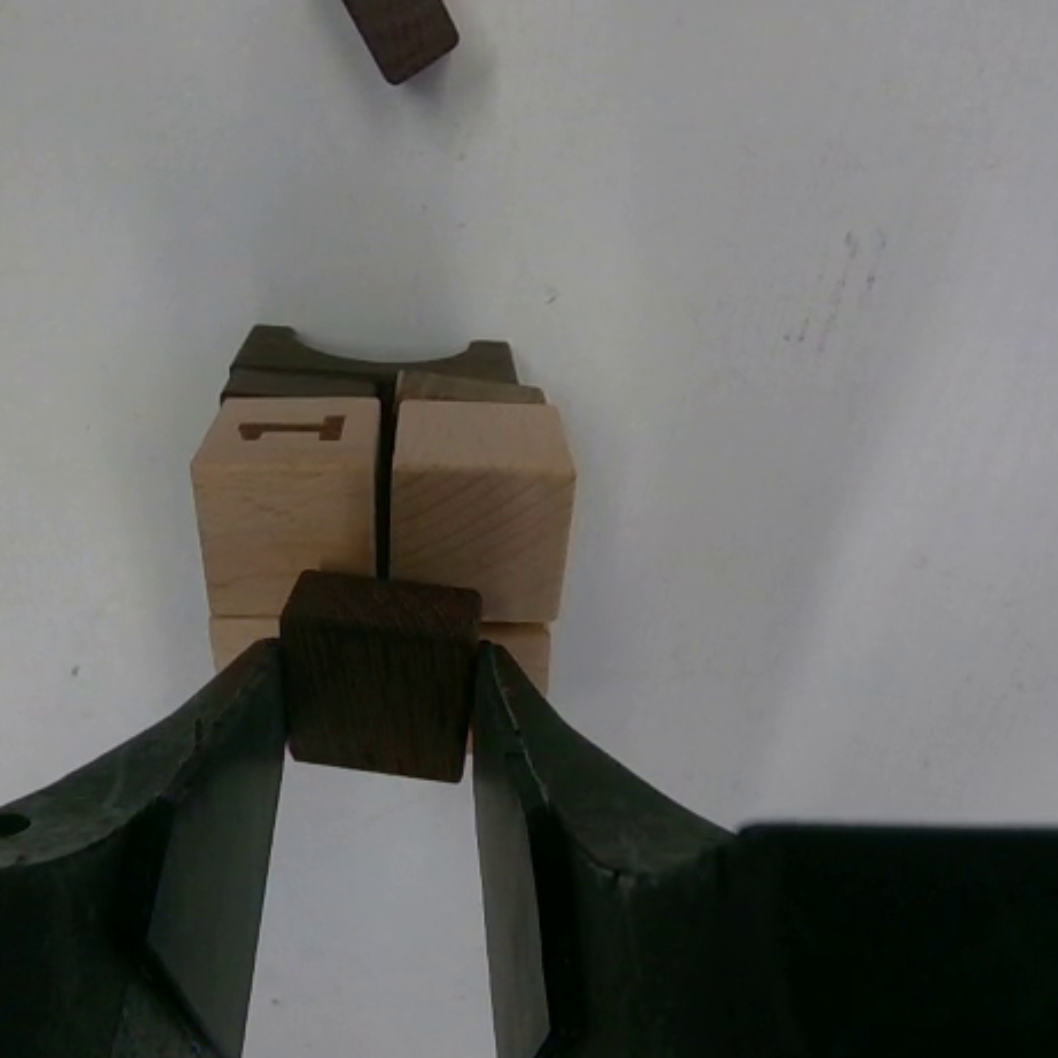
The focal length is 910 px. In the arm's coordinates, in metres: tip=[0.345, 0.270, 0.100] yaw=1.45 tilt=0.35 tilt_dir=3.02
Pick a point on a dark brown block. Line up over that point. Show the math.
Dark brown block: pixel (382, 675)
Where the gripper would land: (378, 658)
Error right in the picture ≈ 0.001 m
Error up in the picture ≈ 0.004 m
Picture right, in the arm's axes = (cos(yaw), sin(yaw)) = (cos(1.45), sin(1.45)) = (0.121, 0.993)
Picture up, in the arm's axes = (-sin(yaw), cos(yaw)) = (-0.993, 0.121)
Move = error right × picture right + error up × picture up = 0.001 × (0.121, 0.993) + 0.004 × (-0.993, 0.121) = (-0.004, 0.001) m
Goal = tip + move = (0.345, 0.270) + (-0.004, 0.001) = (0.341, 0.271) m
Distance to move = √((-0.004)² + 0.001²) = 0.004 m
Lined up already (within 0.02 m)? 0.004 < 0.02, so yes
